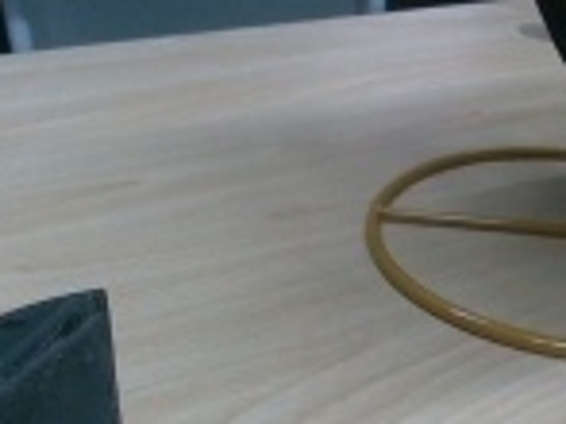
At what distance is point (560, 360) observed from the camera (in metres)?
0.241

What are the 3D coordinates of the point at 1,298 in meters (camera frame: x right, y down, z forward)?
(-0.089, 0.029, 0.286)

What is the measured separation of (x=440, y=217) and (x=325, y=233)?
0.045m

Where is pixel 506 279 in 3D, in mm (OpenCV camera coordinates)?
(77, 23, 281)

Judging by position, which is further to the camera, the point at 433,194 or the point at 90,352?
the point at 433,194

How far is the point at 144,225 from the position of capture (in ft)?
1.077

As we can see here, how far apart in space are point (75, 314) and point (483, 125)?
1.148ft

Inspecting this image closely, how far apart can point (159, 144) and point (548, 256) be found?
187 millimetres

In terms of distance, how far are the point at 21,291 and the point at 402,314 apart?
126mm

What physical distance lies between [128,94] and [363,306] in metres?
0.234

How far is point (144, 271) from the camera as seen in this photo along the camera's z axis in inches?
11.71

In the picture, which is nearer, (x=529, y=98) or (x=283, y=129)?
(x=283, y=129)

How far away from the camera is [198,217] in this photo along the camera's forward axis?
1.087 feet

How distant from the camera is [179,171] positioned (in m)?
0.371

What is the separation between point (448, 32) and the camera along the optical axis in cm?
56.7

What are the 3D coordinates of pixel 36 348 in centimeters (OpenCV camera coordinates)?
(-2.3, 1.3, 8.5)

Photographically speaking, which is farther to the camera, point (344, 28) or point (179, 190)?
point (344, 28)

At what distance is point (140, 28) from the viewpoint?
182.7 cm

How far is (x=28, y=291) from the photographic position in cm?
29.0

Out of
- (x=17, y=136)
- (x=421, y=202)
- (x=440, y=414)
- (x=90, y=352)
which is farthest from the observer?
(x=17, y=136)

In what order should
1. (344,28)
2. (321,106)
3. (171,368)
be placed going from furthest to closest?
(344,28) > (321,106) > (171,368)

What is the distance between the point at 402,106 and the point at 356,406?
0.240 metres

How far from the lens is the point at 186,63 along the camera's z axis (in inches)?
19.90
